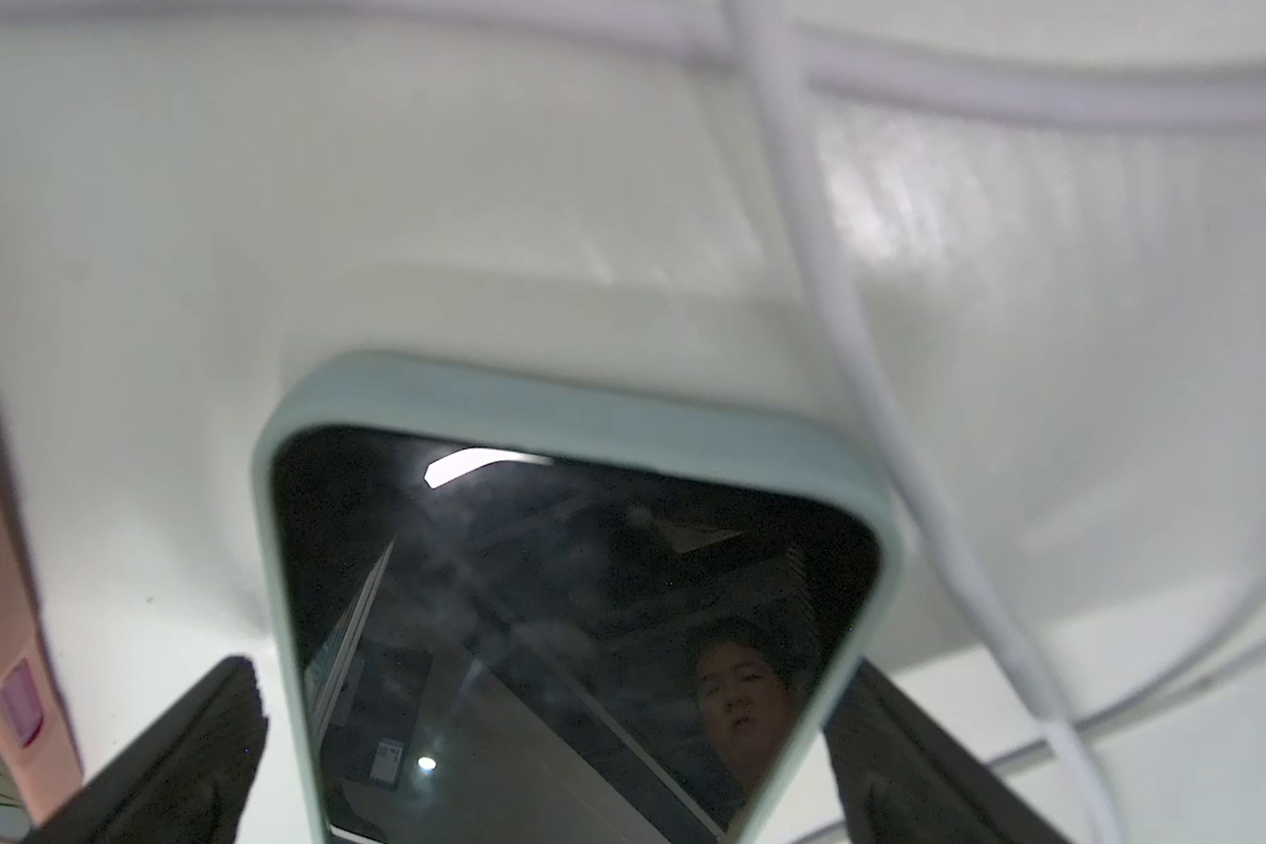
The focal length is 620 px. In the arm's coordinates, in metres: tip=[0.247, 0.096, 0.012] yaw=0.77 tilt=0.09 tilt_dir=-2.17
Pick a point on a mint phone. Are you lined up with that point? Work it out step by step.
Mint phone: at (560, 605)
Spot straight below the gripper: (546, 689)
Offset right in the picture ≈ 0.002 m
Offset up in the picture ≈ 0.026 m
Picture right, in the arm's axes = (cos(yaw), sin(yaw)) = (cos(0.77), sin(0.77)) = (0.718, 0.696)
Picture up, in the arm's axes = (-sin(yaw), cos(yaw)) = (-0.696, 0.718)
Move = offset right × picture right + offset up × picture up = 0.002 × (0.718, 0.696) + 0.026 × (-0.696, 0.718) = (-0.017, 0.020) m
Goal = tip + move = (0.247, 0.096) + (-0.017, 0.020) = (0.230, 0.116) m
Distance to move = √((-0.017)² + 0.020²) = 0.026 m
Lined up (within 0.02 m)? 0.026 ≥ 0.02, so no
